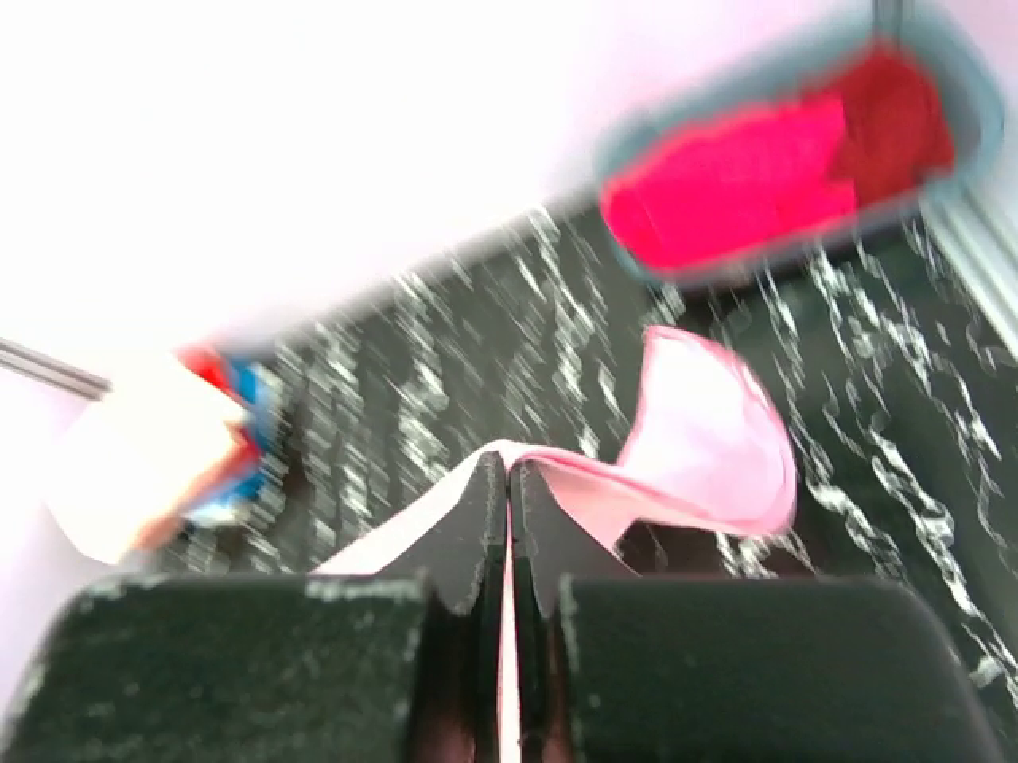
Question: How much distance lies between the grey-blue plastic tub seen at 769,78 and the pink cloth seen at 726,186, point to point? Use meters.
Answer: 0.157 meters

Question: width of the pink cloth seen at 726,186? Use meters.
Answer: 0.235 meters

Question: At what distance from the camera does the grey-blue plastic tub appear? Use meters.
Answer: 0.683 meters

